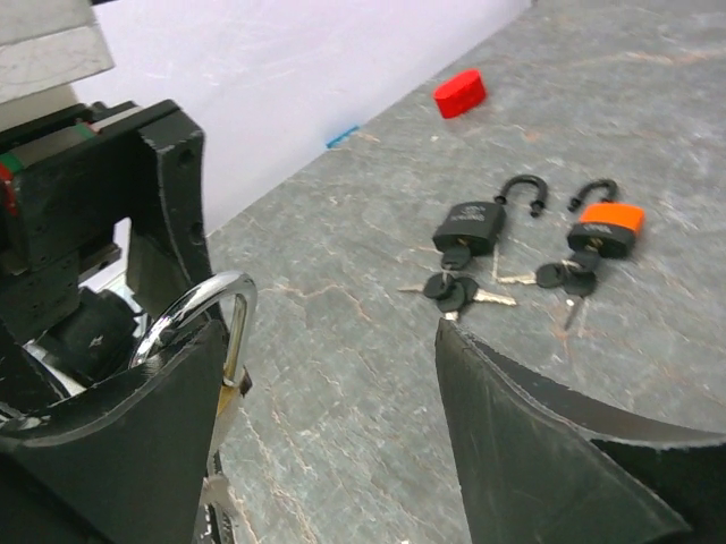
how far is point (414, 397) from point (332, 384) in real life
Around 8.2 cm
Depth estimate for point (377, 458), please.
Around 36.9 cm
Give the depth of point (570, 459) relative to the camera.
Around 6.2 cm
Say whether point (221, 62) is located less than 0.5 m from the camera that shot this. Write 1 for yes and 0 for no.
0
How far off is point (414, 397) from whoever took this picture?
Around 39.0 cm
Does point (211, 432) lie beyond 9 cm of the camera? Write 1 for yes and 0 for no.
1
